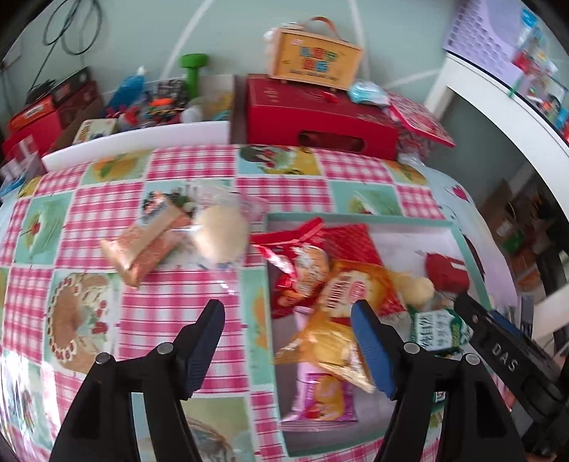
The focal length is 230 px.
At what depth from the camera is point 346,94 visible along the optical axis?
0.499 metres

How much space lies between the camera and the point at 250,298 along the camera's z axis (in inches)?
8.21

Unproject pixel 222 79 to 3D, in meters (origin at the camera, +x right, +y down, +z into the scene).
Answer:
(-0.162, -0.403, 0.492)

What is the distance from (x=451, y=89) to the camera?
437 mm

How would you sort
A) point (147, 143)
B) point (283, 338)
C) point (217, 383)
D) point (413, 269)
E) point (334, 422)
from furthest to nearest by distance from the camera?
point (147, 143) > point (413, 269) > point (283, 338) > point (217, 383) > point (334, 422)

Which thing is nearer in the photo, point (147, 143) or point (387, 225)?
point (387, 225)

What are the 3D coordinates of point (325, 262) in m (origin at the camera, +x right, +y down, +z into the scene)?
(0.034, 0.027, 0.189)

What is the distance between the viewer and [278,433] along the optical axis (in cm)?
13.6

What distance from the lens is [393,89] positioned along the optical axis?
22.38 inches

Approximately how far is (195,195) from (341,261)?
187 millimetres

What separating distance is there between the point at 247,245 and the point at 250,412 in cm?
15.8

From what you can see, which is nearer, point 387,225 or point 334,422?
point 334,422

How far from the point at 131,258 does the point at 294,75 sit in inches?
19.62

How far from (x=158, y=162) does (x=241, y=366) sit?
278 mm

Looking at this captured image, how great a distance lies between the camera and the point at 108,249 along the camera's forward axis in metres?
0.170

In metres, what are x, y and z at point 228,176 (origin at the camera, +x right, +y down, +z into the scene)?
(-0.072, -0.071, 0.283)

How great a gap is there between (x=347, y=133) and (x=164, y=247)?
390 millimetres

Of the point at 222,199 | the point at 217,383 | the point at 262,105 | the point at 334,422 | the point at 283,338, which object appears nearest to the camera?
the point at 334,422

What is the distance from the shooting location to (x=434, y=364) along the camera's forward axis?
59 millimetres

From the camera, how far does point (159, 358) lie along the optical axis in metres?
0.062

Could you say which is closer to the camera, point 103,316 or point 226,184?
point 103,316

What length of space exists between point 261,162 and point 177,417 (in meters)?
0.301

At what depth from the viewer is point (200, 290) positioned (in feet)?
0.669
